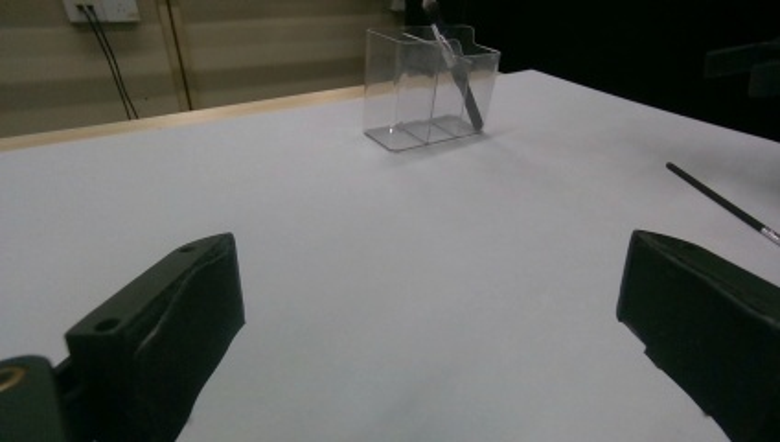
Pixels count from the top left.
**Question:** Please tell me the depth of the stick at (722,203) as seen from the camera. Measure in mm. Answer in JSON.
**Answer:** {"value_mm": 351}

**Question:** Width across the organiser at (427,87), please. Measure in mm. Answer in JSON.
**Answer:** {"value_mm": 133}

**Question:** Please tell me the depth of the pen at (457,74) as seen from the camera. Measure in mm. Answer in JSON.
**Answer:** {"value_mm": 375}

